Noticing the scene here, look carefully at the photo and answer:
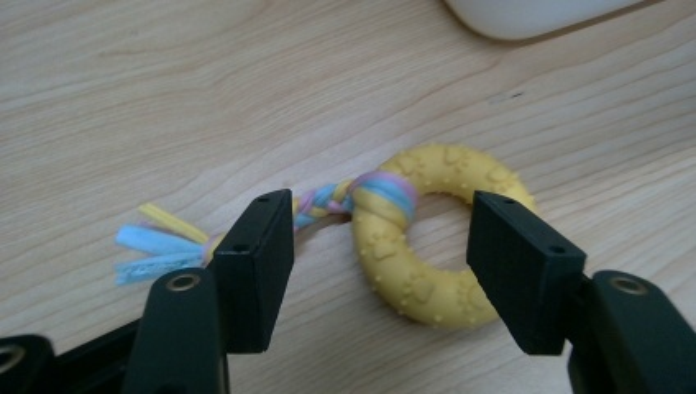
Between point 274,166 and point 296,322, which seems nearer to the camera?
point 296,322

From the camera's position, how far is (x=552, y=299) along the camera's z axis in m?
0.071

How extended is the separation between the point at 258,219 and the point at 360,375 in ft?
0.256

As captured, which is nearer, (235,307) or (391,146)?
(235,307)

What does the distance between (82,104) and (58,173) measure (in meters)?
0.039

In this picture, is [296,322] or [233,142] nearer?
[296,322]

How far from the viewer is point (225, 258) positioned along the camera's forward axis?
0.071 meters

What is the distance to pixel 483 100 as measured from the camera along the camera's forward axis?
0.559ft

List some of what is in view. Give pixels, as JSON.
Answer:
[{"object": "yellow knobbly ring toy", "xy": [439, 238]}]

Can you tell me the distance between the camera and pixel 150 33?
19.8cm

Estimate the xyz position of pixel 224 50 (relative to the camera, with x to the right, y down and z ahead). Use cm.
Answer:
(-6.7, -7.9, 19.0)

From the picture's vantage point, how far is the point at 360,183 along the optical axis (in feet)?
0.443

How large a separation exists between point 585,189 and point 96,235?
21.2 cm

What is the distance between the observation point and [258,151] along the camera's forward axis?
0.543ft

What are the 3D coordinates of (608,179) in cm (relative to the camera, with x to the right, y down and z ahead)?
(11.2, -0.8, 15.2)

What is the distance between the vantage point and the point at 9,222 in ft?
0.518

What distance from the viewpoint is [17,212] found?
0.524 feet

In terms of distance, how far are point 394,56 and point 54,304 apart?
18.8 cm
